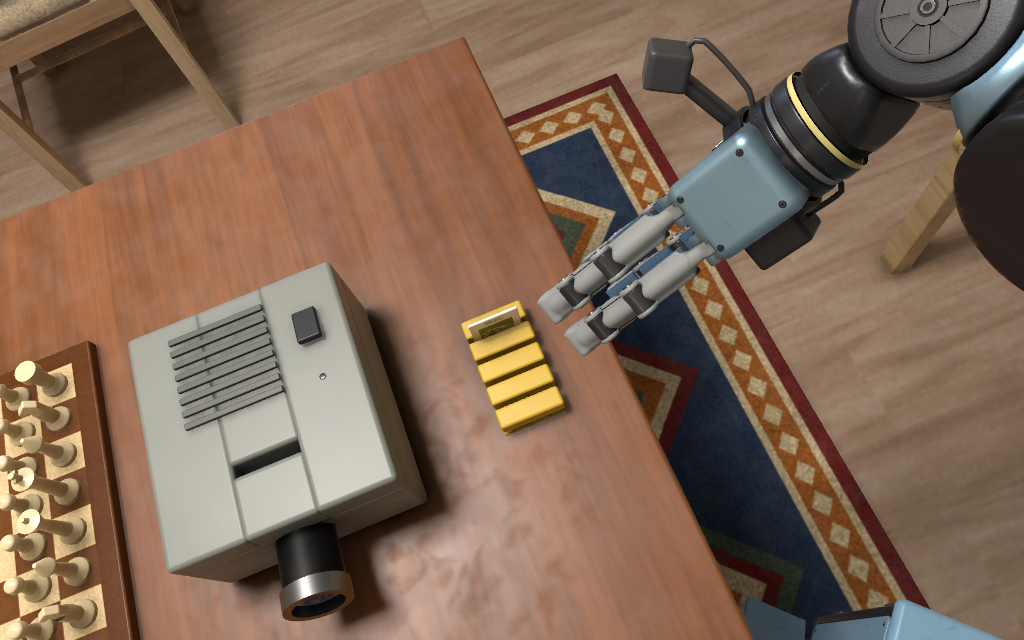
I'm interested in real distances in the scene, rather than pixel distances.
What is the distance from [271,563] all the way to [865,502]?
1.09 m

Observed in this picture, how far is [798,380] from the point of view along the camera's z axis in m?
1.46

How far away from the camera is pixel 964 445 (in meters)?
1.37

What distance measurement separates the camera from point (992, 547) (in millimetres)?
1303

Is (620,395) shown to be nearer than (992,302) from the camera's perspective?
Yes

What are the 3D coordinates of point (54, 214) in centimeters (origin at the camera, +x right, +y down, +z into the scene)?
(-54.8, -12.6, 90.4)

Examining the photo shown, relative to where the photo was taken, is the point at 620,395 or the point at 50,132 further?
the point at 50,132

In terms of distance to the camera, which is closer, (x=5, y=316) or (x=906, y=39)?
(x=906, y=39)

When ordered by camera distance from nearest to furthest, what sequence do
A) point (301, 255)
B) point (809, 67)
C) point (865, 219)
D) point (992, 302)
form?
point (809, 67)
point (301, 255)
point (992, 302)
point (865, 219)

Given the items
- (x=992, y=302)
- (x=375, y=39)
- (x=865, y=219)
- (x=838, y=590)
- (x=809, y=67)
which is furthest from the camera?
(x=375, y=39)

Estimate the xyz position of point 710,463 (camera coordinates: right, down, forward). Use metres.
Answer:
(0.373, 0.269, 1.417)

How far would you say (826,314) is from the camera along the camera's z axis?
150.5 centimetres

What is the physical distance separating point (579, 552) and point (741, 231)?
37.1cm

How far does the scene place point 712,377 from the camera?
4.859 ft

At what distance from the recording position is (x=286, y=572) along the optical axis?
24.06 inches

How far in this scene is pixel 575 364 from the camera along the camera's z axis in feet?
2.43

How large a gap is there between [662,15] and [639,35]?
0.08 m

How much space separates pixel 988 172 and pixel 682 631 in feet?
1.49

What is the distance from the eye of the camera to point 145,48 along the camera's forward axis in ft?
6.74

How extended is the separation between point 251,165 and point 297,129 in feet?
0.23

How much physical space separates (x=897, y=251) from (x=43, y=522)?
1.44 metres

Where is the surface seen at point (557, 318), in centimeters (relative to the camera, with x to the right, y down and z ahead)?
(3.0, -0.1, 49.7)

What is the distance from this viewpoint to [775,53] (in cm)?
176.9
